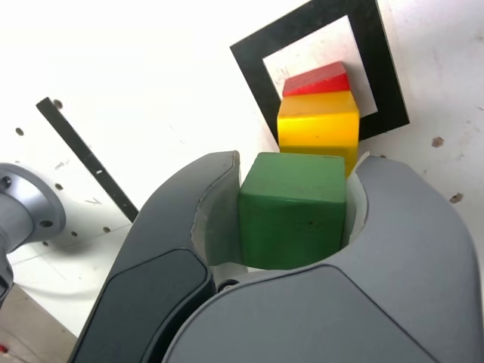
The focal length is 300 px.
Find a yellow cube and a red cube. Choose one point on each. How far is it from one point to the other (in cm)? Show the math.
Yellow cube: pixel (317, 128), depth ≈ 15.0 cm
Red cube: pixel (317, 79), depth ≈ 18.1 cm
Gap across the image ≈ 3.7 cm
Depth gap = 18.1 − 15.0 = 3.1 cm
Total distance = √(gap across the image² + depth gap²) = √(3.7² + 3.1²) = 4.8 cm
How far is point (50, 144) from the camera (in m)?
0.294
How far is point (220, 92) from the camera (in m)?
0.232
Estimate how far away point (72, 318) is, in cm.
47.3
